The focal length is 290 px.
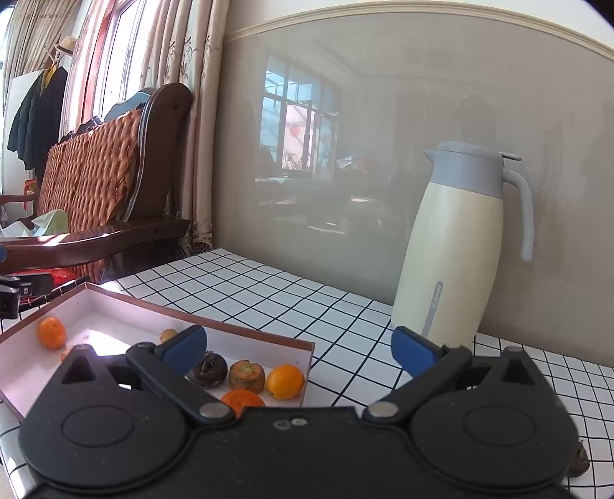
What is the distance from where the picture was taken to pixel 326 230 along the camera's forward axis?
1.805 feet

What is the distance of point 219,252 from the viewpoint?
64.1 centimetres

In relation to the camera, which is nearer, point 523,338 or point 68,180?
point 523,338

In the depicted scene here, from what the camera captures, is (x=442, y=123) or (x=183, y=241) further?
(x=183, y=241)

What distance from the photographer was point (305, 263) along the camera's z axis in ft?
1.939

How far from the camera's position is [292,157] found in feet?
1.816

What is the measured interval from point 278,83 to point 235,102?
12.9 cm

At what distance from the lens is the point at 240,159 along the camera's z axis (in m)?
0.625

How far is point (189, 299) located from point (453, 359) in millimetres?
416

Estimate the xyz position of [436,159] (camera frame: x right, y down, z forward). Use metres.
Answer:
(0.172, -0.130, 0.320)

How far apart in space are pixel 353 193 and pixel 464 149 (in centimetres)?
24.7

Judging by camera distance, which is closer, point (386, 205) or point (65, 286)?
point (386, 205)

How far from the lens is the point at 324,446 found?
0.047 metres

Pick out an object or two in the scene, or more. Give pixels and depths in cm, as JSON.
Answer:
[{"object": "jug", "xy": [457, 246], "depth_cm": 30.1}, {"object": "checked tablecloth", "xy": [269, 292], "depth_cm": 48.4}]

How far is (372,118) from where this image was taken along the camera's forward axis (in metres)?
0.451

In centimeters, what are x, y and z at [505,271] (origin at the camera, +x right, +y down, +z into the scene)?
(33.4, 1.6, 38.3)

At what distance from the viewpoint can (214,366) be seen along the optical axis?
25.8 cm

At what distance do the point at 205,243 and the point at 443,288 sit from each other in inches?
22.57
